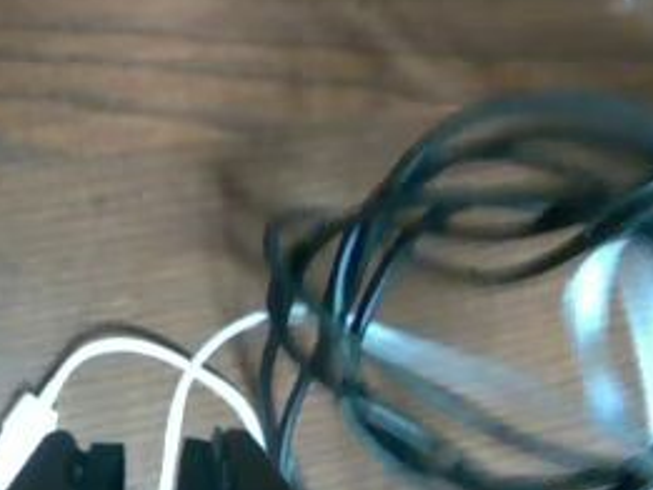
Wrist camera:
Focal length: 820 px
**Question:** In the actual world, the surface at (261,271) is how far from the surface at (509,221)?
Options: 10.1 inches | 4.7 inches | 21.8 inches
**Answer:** 4.7 inches

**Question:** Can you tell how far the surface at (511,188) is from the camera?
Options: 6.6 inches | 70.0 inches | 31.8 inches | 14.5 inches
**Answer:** 14.5 inches

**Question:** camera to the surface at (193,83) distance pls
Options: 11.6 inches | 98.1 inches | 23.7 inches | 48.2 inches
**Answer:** 11.6 inches

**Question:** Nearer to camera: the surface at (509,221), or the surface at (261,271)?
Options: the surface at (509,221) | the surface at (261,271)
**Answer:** the surface at (261,271)

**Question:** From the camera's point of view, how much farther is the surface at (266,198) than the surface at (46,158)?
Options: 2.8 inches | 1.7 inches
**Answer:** 1.7 inches

